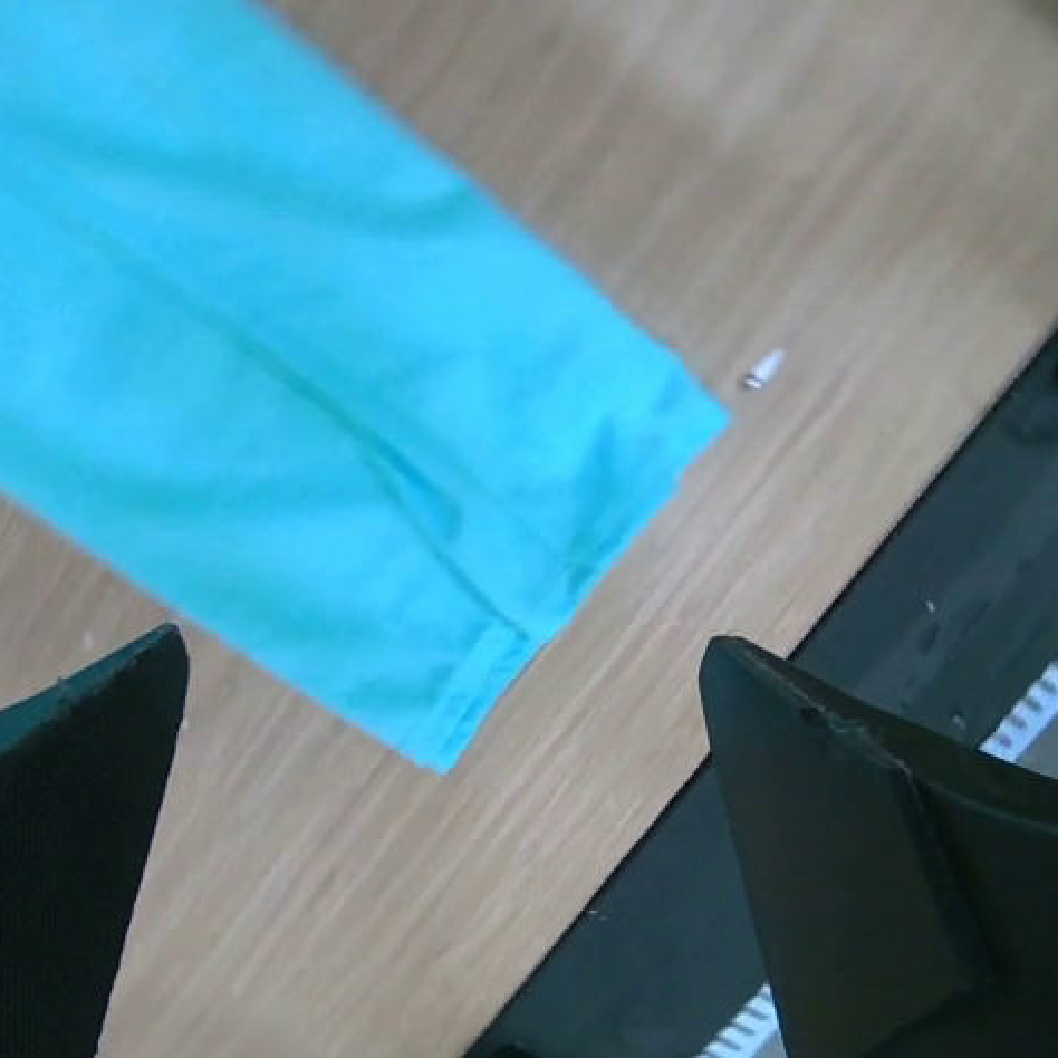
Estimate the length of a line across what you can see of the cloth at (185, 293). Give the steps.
Physical span: about 21.3 cm
Edge pixels: (32, 509), (340, 77)
Apparent span = sqrt((340 - 32)^2 + (509 - 77)^2) = 531 px
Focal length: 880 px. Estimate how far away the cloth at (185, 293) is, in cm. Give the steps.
Distance from the camera = focal length * physical span / apparent span = 880 * 21.3 / 531 = 35.3 cm
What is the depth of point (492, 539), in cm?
37.9
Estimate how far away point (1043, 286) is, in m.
0.374
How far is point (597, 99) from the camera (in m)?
0.341
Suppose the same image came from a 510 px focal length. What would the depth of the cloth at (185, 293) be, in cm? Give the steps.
Distance from the camera = focal length * physical span / apparent span = 510 * 21.3 / 531 = 20.5 cm
